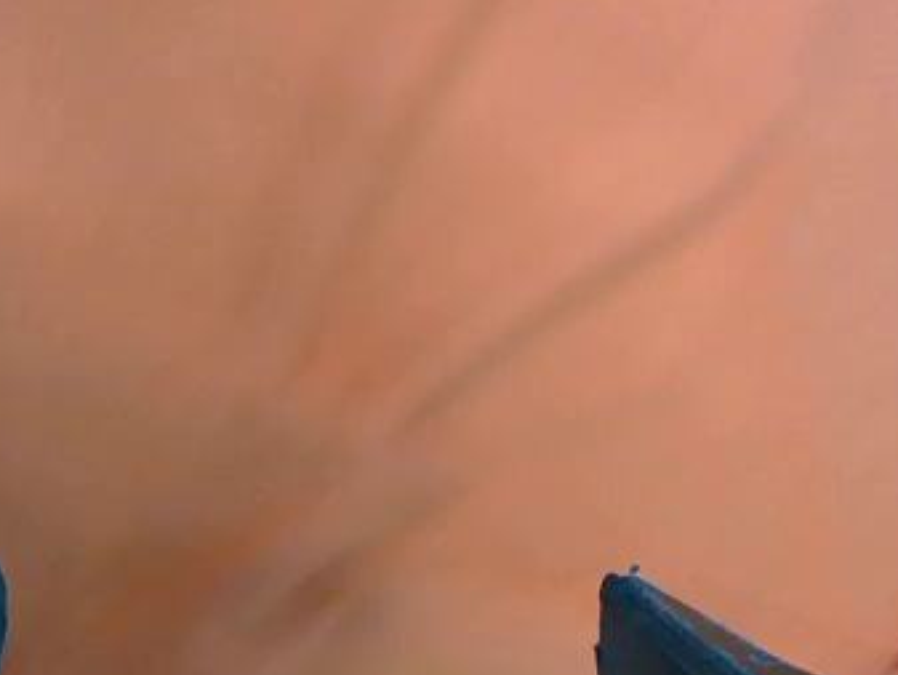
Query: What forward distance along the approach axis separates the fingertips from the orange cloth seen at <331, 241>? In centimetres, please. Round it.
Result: 9
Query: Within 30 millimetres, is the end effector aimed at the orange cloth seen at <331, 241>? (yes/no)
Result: yes
